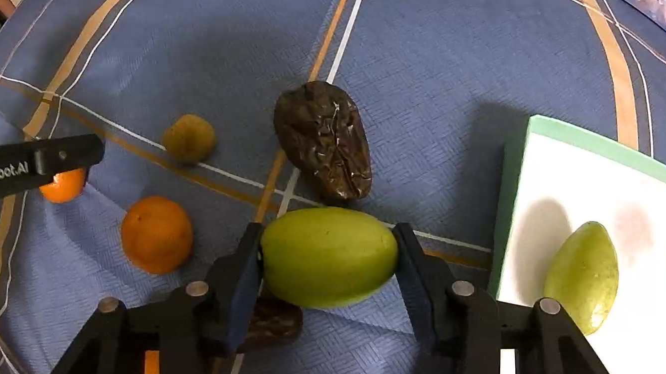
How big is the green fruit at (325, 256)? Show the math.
Real size ≈ 4.7 cm
Edges: (263, 263), (397, 250)
Size in pixels = √((397 − 263)² + (263 − 250)²) = 135 px
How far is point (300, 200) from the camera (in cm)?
14.0
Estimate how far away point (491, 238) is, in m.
0.125
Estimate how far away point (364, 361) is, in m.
0.110
